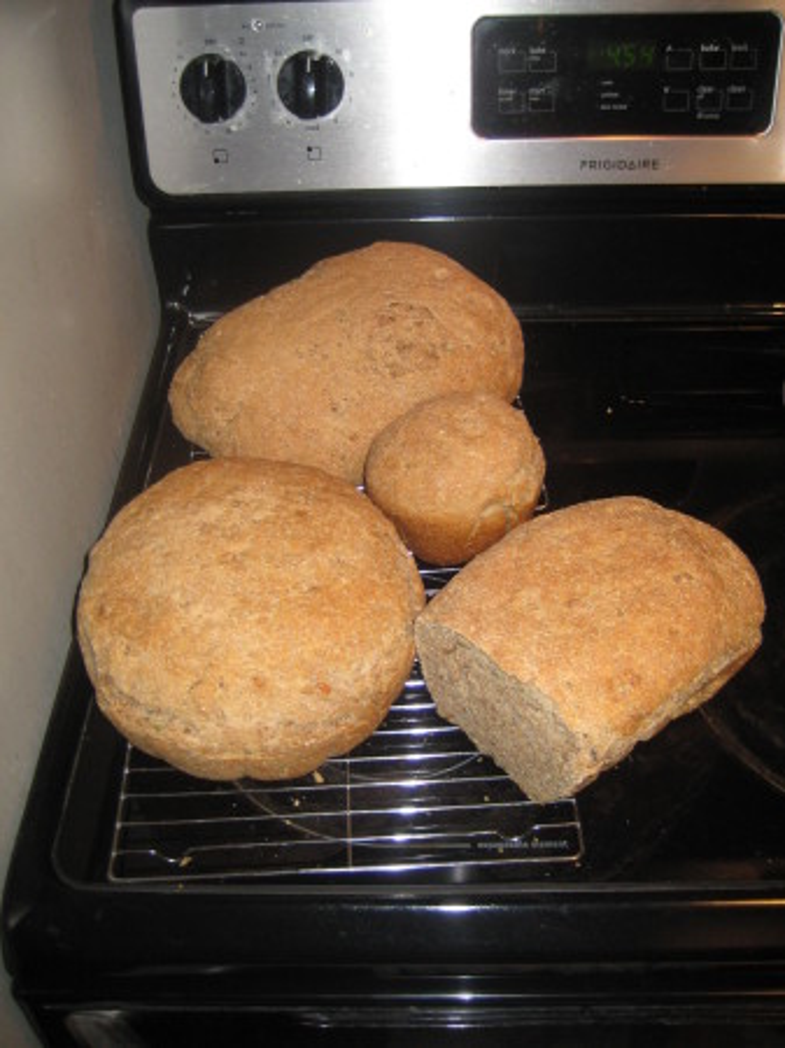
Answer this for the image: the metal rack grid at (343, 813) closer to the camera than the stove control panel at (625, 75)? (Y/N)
Y
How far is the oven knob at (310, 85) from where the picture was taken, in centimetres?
about 103.4 centimetres
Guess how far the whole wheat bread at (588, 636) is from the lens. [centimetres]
about 85.0 centimetres
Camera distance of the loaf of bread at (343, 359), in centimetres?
about 102.0 centimetres
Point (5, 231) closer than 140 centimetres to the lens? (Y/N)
Y
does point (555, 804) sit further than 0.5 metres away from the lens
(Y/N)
Y
